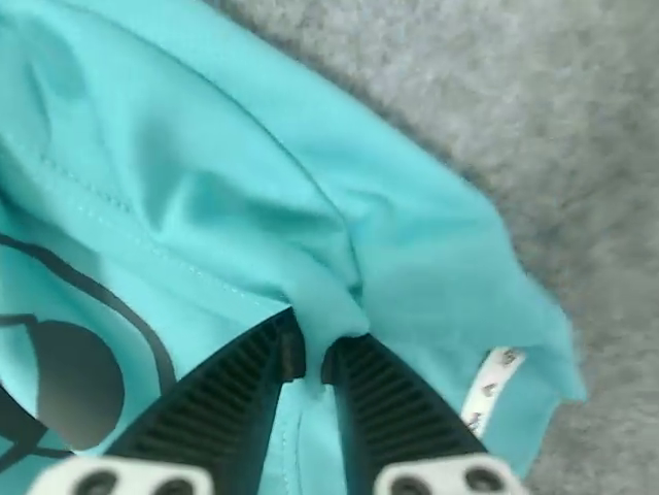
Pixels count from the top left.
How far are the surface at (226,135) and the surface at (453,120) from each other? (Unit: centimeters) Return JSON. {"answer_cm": 5.8}
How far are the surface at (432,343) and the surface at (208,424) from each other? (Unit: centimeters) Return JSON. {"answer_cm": 7.0}
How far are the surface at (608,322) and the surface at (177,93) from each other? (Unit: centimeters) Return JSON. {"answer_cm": 13.9}
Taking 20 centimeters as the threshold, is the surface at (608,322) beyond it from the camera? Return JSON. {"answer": false}
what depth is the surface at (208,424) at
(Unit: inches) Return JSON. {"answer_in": 3.5}
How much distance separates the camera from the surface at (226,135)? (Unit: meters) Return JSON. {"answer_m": 0.115}
